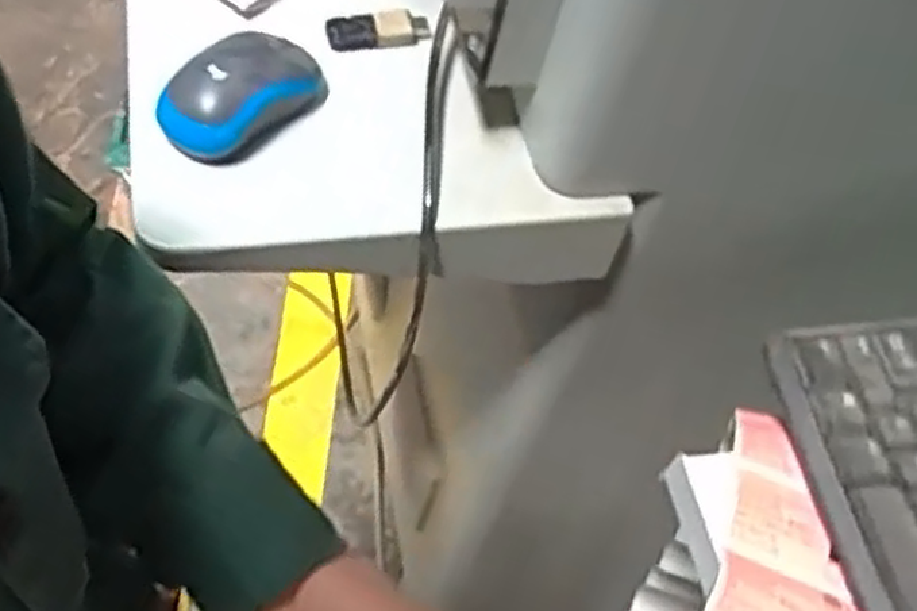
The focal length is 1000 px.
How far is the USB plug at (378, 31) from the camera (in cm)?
58.9
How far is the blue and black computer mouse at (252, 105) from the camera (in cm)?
53.6
